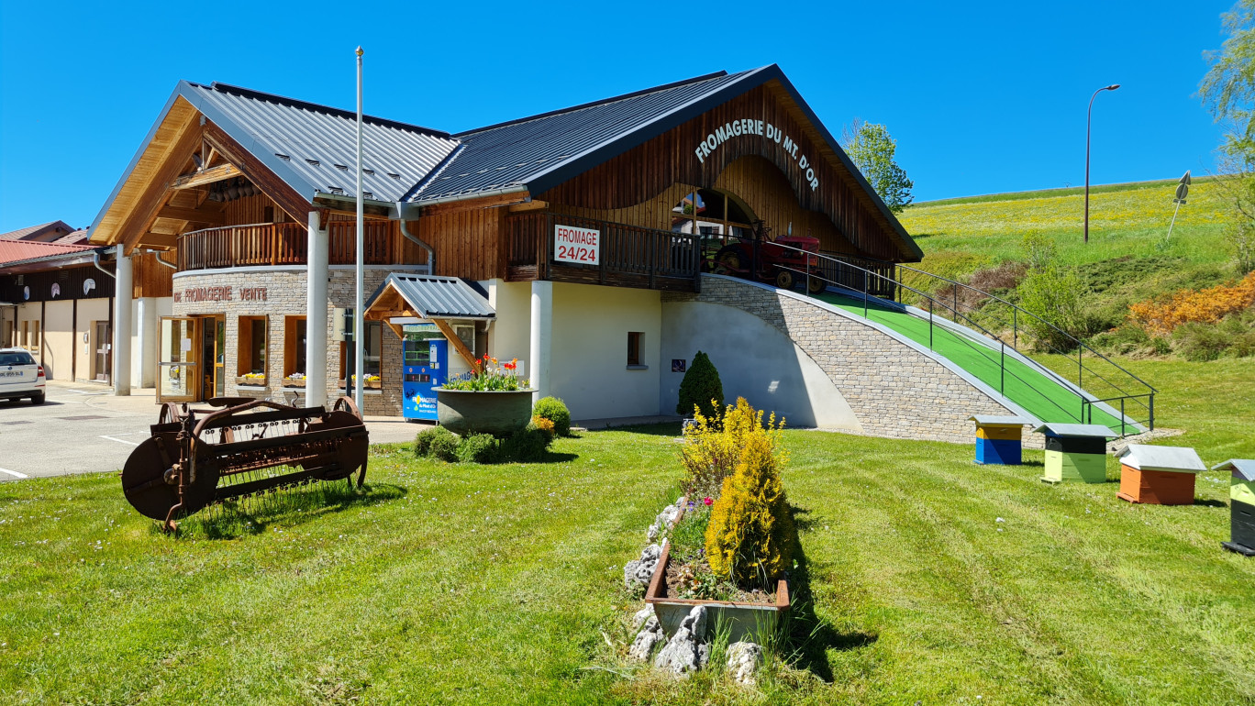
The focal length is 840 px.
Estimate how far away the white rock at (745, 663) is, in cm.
461.7
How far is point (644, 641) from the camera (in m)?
4.85
